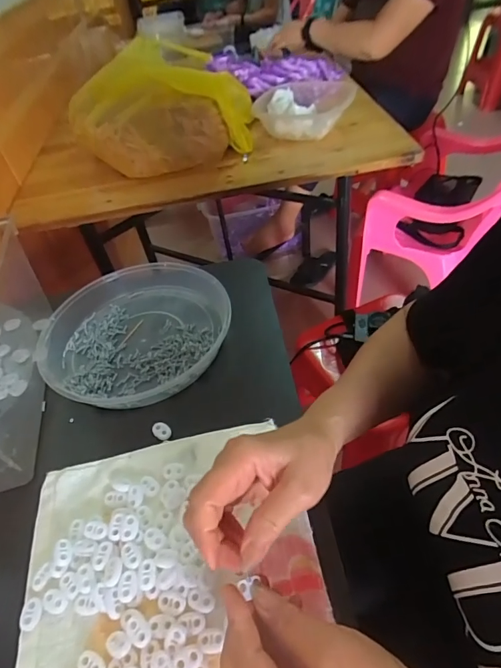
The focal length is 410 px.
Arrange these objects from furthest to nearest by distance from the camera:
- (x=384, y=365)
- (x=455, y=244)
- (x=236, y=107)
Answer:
1. (x=455, y=244)
2. (x=236, y=107)
3. (x=384, y=365)

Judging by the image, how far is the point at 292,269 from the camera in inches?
77.42

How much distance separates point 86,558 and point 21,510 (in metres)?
0.133

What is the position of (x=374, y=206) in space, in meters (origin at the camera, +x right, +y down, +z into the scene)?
(0.367, -0.377, 1.230)

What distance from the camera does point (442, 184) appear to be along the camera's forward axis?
1.497 meters

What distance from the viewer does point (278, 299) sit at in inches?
68.30

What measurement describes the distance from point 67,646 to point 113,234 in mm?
1007

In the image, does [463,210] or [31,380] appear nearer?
[31,380]

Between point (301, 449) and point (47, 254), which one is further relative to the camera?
point (47, 254)

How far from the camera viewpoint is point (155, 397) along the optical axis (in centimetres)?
46.9

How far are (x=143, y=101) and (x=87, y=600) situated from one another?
2.968ft

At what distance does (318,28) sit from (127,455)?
1.492 metres

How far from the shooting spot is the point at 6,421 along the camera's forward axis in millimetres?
473

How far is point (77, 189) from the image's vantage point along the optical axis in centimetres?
94.5

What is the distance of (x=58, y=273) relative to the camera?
144.3 centimetres

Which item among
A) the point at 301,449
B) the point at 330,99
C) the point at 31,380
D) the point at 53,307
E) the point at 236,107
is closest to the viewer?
the point at 301,449

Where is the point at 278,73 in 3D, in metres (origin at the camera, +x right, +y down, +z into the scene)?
(0.075, -0.707, 1.128)

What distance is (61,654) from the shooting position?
1.026 feet

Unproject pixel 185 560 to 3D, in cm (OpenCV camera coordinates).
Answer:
(-5.2, 18.2, 33.4)

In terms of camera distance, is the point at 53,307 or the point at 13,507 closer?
the point at 13,507

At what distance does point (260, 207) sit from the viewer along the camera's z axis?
5.871ft

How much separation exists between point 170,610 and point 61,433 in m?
0.229

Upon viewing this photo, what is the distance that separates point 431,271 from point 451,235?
0.128 metres
